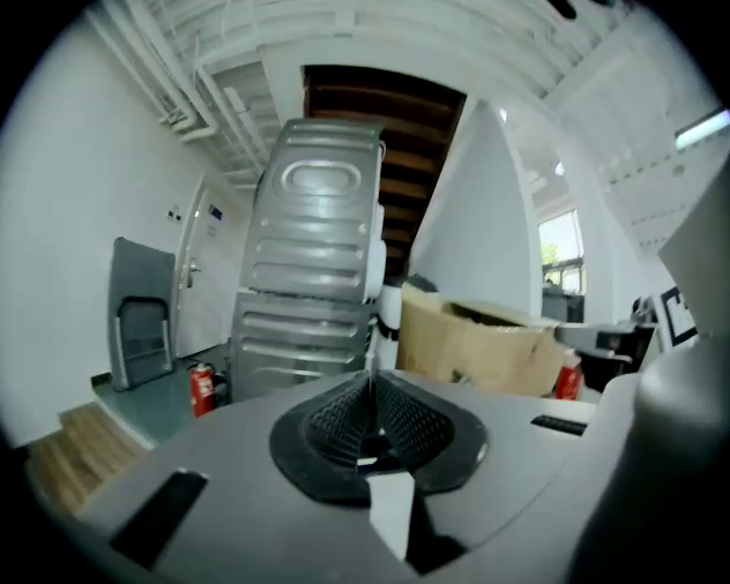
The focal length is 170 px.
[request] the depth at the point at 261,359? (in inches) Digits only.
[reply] 22.1
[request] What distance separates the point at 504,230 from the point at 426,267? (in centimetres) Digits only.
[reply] 111.1
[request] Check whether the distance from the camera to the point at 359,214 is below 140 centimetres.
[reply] yes
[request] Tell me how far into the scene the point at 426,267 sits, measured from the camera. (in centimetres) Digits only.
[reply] 194.5
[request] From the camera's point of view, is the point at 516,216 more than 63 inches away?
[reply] no
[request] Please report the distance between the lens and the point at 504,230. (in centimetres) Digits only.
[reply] 84.3
